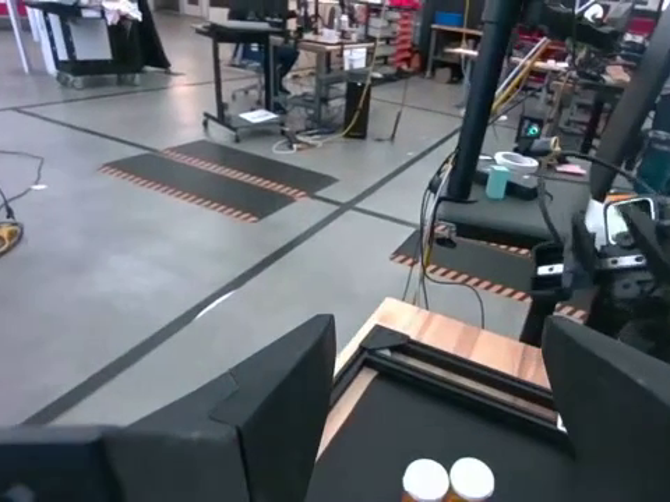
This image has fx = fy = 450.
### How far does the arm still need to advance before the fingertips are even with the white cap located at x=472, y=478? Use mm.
257

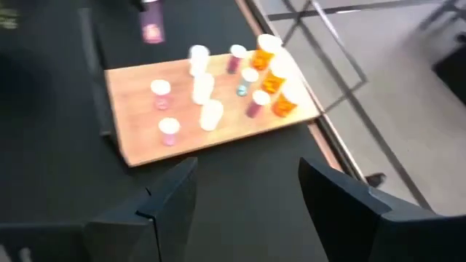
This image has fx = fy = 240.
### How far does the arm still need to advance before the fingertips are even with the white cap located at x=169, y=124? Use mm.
249

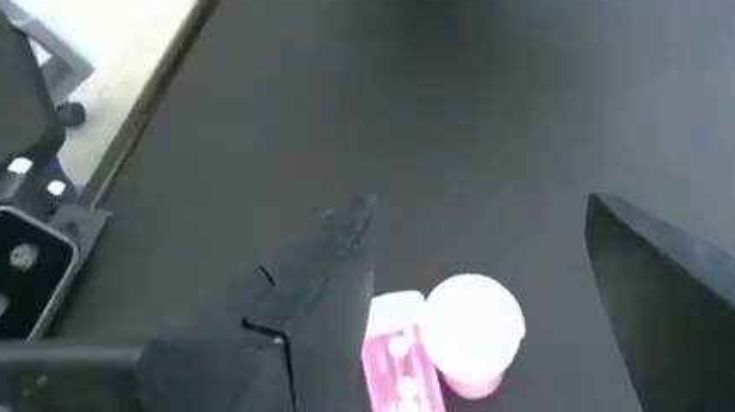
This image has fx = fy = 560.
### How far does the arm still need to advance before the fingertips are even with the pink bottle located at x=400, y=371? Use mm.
46

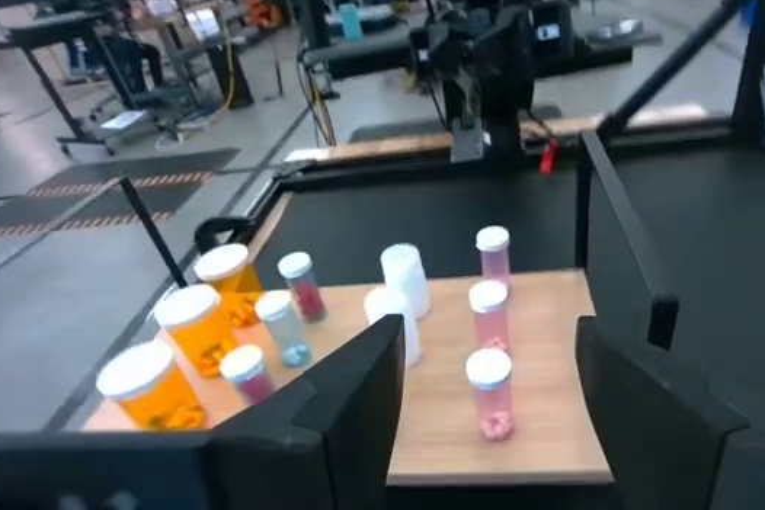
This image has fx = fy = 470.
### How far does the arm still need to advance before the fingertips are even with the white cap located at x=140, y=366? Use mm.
168

